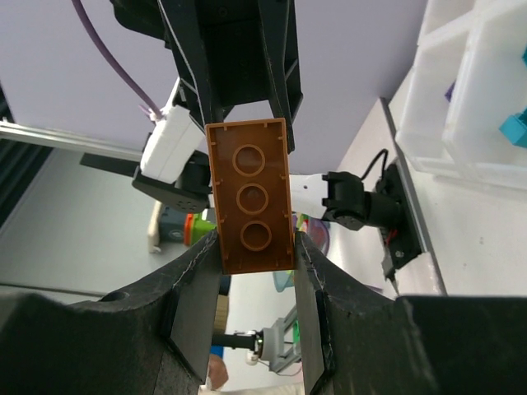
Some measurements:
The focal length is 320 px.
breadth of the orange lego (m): 0.030
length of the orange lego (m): 0.063
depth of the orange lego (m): 0.132
